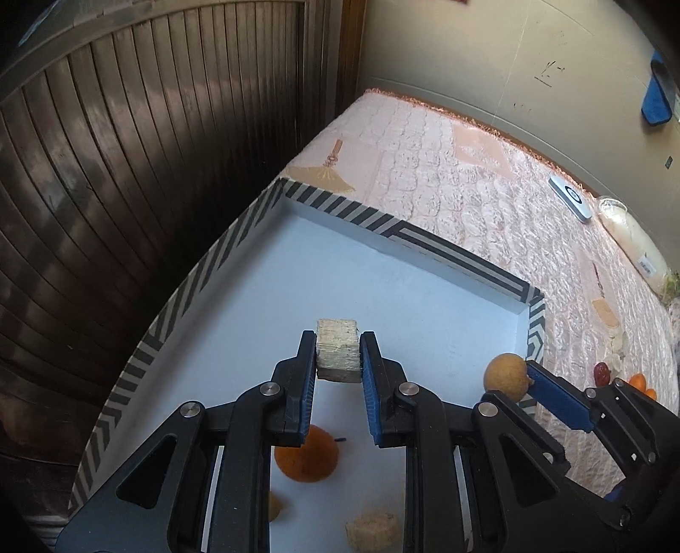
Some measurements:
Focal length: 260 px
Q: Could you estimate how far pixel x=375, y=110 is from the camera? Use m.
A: Maybe 0.361 meters.
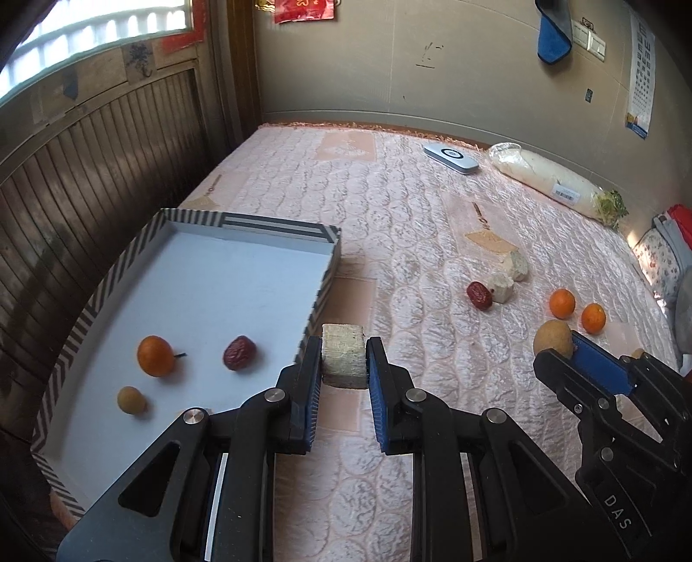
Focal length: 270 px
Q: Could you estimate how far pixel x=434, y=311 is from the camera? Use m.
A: Maybe 0.221 meters.
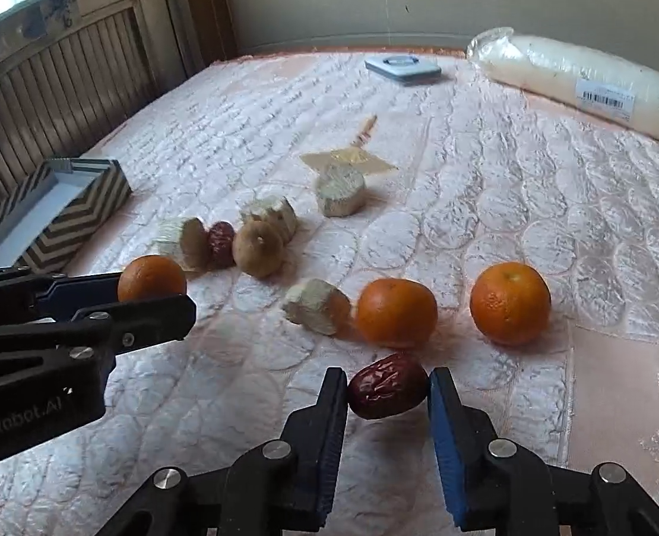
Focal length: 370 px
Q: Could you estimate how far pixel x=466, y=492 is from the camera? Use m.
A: Maybe 0.063 meters.
